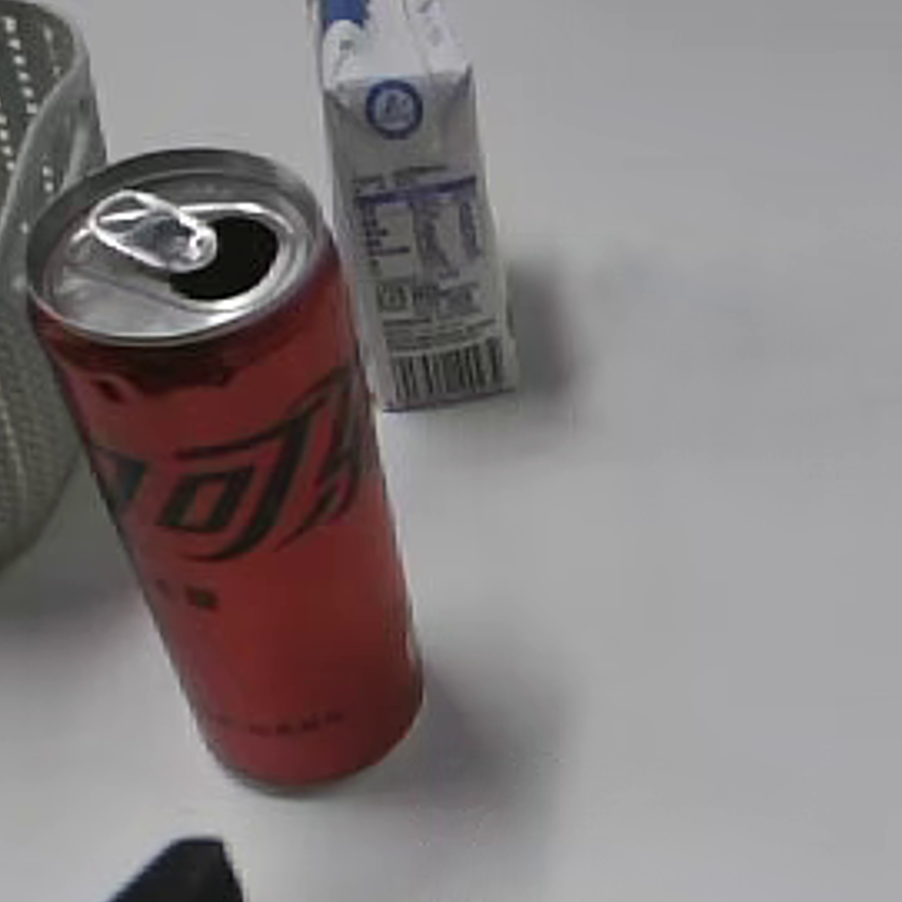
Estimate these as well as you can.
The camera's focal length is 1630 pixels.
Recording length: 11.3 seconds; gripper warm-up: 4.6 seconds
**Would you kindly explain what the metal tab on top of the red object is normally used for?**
It is normally pulled up to open the container so that someone can drink from it.

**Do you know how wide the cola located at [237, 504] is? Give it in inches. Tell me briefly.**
About 2.1 in, judging by the image.

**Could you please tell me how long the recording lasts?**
The recording lasts 11.3 seconds.

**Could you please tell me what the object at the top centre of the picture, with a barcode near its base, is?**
A small drink carton

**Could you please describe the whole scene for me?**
An opened red drink can with dark lettering stands on a pale surface, with a small white and blue carton behind it. Part of a grey object with a pattern of light marks is visible at the left edge, and a dark piece pokes in at the bottom left.

